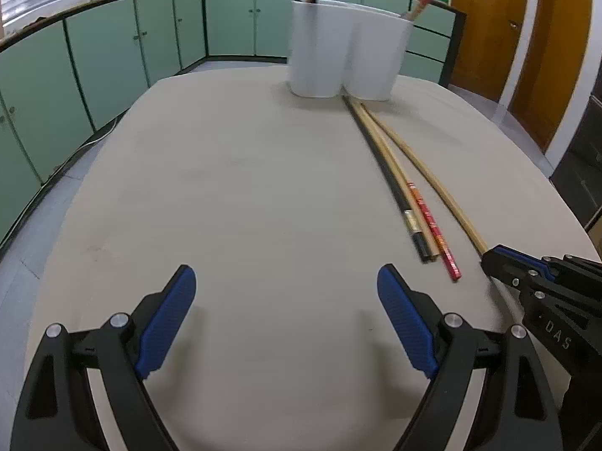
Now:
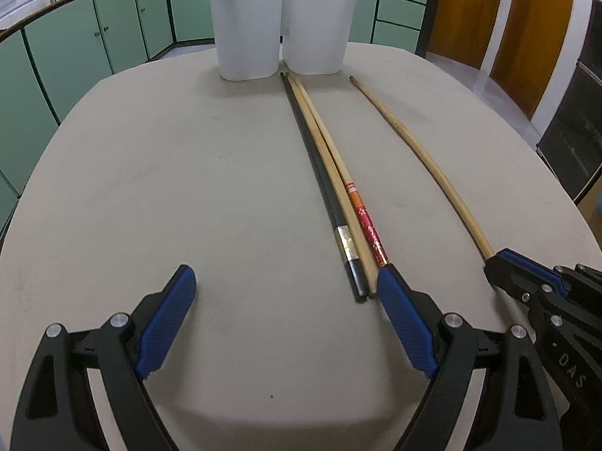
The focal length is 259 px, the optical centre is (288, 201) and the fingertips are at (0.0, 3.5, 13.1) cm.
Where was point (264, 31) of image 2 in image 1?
[335, 59]
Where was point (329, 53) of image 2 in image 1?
[382, 83]
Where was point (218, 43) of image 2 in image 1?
[293, 62]
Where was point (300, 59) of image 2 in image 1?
[358, 85]
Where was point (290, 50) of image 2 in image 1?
[350, 76]
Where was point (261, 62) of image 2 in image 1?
[329, 85]
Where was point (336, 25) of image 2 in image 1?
[390, 60]
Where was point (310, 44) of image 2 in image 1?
[367, 74]
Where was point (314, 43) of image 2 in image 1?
[371, 73]
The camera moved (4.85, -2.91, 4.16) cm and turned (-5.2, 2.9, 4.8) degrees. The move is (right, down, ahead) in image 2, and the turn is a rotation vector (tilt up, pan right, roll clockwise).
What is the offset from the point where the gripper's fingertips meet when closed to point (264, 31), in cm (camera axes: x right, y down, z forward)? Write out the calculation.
Match in image 1: (335, 59)
Lens distortion: too large to triangulate
Depth by eye ≈ 20.8 cm
Right of the camera ≈ -2.2 cm
Down from the camera ≈ -16.2 cm
Offset = (right, down, depth) − fingertips = (-2.2, -16.2, 20.8) − (0.0, 3.5, 13.1) = (-2.2, -19.7, 7.7) cm
Between the fingers? no
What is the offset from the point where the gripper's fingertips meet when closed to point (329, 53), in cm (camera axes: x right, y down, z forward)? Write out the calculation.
Match in image 1: (382, 83)
Lens distortion: too large to triangulate
Depth by eye ≈ 24.0 cm
Right of the camera ≈ 4.4 cm
Down from the camera ≈ -15.6 cm
Offset = (right, down, depth) − fingertips = (4.4, -15.6, 24.0) − (0.0, 3.5, 13.1) = (4.4, -19.1, 10.9) cm
Between the fingers? no
